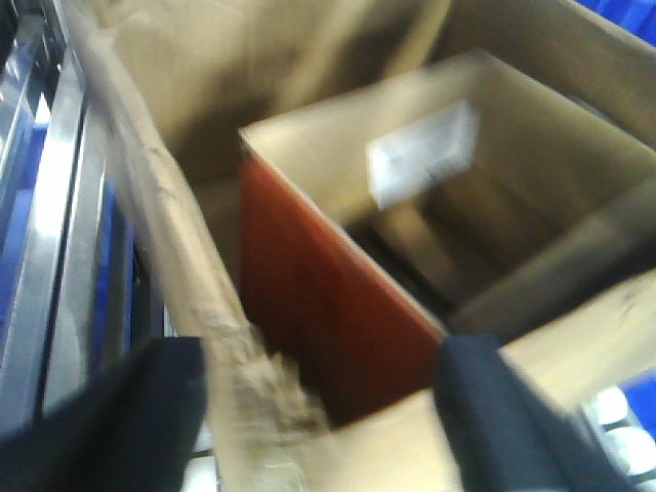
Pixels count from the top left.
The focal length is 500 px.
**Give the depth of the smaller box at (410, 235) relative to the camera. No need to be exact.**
45 cm

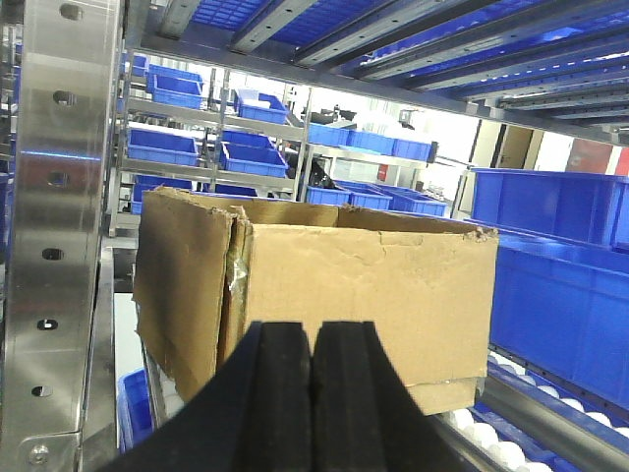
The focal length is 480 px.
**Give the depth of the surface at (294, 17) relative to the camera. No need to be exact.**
79 cm

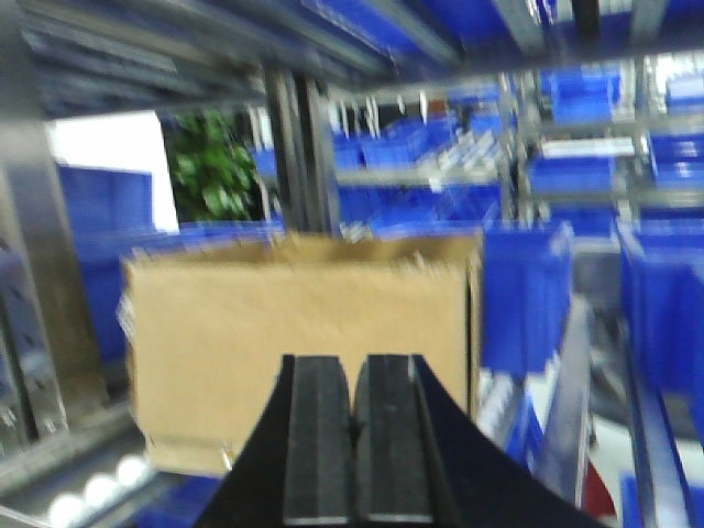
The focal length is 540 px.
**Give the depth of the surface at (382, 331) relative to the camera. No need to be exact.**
45 cm

